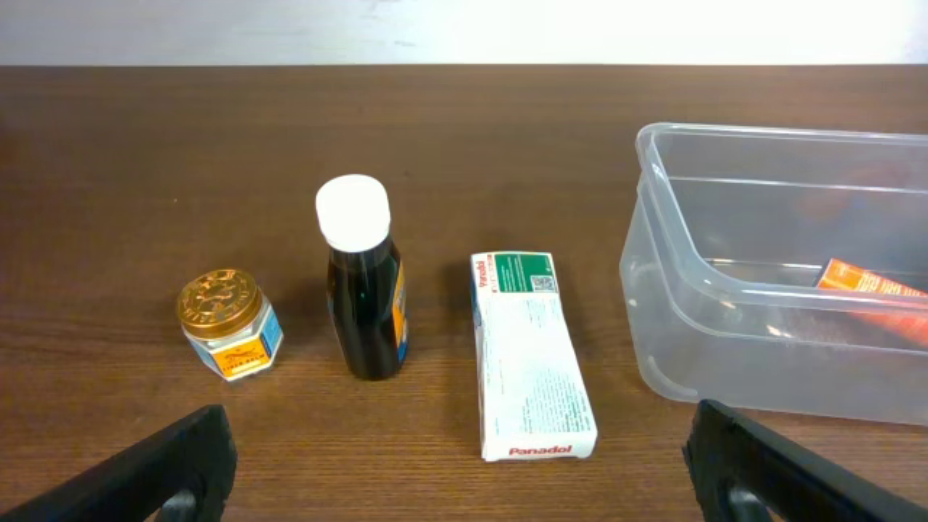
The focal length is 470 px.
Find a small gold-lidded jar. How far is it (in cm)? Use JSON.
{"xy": [226, 316], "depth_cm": 22.8}
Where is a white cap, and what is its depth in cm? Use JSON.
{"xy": [353, 203], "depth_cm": 19.6}
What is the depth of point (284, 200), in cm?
37.8
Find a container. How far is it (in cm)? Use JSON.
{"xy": [769, 200], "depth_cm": 29.3}
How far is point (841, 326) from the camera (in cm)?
18.8
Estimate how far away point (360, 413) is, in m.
0.247
